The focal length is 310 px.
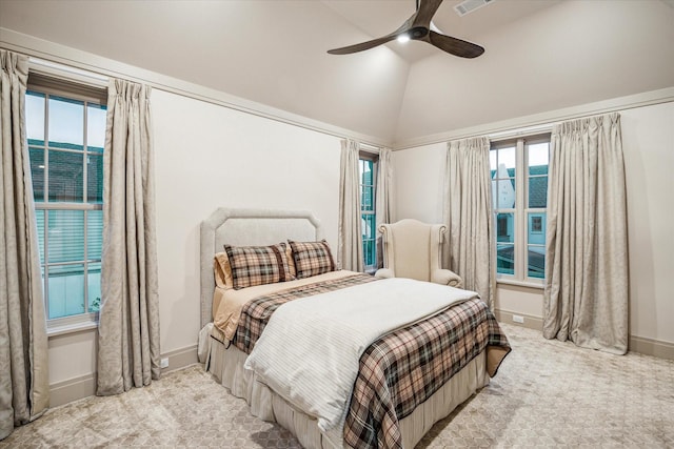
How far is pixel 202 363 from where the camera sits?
9.39ft

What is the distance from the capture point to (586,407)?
7.23 ft

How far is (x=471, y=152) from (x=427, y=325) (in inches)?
118

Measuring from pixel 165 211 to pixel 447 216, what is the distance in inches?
137

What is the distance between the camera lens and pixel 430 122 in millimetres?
4488

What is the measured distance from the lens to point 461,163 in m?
4.24

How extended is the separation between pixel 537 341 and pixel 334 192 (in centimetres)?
292

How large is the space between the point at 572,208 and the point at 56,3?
4761mm

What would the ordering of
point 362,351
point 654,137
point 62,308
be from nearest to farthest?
point 362,351, point 62,308, point 654,137

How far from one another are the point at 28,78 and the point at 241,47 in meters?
1.56

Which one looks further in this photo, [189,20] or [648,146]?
[648,146]

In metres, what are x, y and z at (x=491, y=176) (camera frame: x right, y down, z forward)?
(2.06, -0.65, 4.14)

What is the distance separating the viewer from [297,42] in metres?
3.01

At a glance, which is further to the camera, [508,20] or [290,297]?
[508,20]

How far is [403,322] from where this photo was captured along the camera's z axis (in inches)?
72.2

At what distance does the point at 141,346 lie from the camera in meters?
2.46

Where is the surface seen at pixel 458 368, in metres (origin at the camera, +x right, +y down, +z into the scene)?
(0.82, 0.97, 2.09)

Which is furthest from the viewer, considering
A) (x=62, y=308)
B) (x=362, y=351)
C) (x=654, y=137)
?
(x=654, y=137)

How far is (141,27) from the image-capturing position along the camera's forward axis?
236 centimetres

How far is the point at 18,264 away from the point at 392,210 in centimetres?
419

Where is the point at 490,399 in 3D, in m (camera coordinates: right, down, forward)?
(1.14, 1.30, 2.31)

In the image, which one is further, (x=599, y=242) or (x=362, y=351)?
(x=599, y=242)

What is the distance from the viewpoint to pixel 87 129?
2453 millimetres
